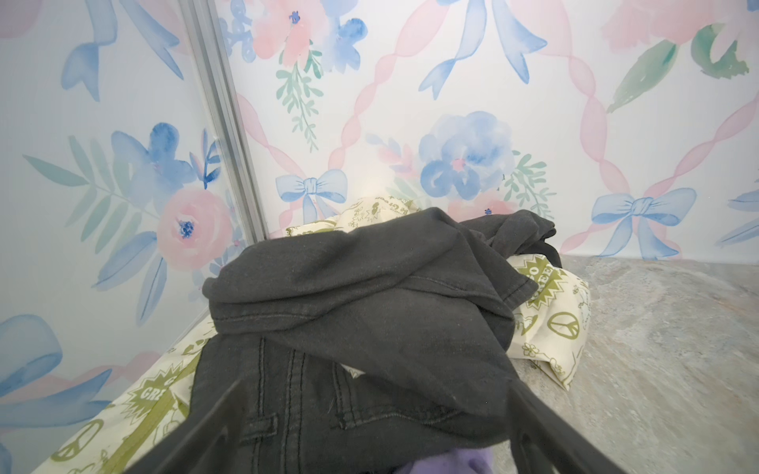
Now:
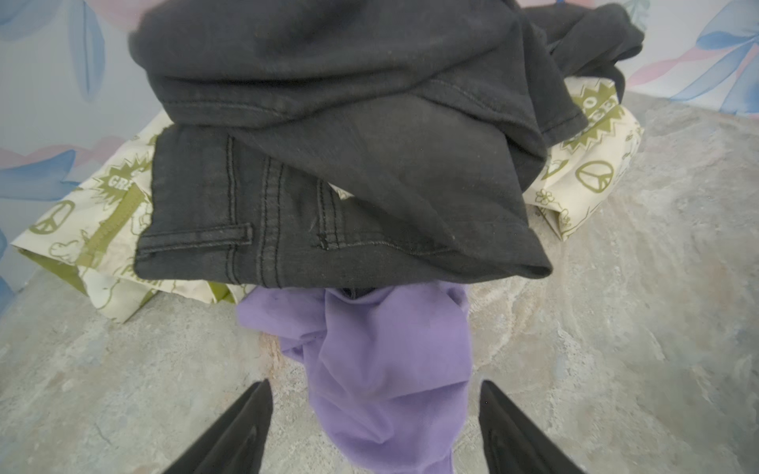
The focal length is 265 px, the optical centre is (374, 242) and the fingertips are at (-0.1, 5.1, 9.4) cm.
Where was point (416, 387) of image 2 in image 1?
out of view
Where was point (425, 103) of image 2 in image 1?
[409, 292]
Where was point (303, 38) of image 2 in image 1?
[321, 267]
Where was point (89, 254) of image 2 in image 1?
out of view
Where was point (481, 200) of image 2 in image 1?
[471, 361]
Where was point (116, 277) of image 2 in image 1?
out of view
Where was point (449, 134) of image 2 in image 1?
[431, 312]
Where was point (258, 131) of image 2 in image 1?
[287, 331]
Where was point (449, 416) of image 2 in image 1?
out of view
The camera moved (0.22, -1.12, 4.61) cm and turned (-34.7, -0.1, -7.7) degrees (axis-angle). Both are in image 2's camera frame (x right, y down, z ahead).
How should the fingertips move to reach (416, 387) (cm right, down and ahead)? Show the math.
Same point in image 1: out of view, so can't triangulate
Estimated depth ≈ 14.1 cm
Right of the camera ≈ 2.2 cm
Down from the camera ≈ 7.2 cm
From the fingertips = (right, down, depth) − fingertips = (2.2, 7.2, 14.1) − (-0.1, 5.1, 9.4) = (2.3, 2.1, 4.7) cm
Would the fingertips close on that exact spot? no
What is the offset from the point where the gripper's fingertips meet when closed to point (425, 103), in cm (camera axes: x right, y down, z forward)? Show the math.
Same point in image 1: (409, 292)
Lens distortion: small, but non-square pixels can throw off triangulation
Estimated depth ≈ 17.2 cm
Right of the camera ≈ 3.4 cm
Down from the camera ≈ -8.5 cm
From the fingertips = (right, down, depth) − fingertips = (3.4, -8.5, 17.2) − (-0.1, 5.1, 9.4) = (3.5, -13.6, 7.8) cm
Would the fingertips close on that exact spot? no
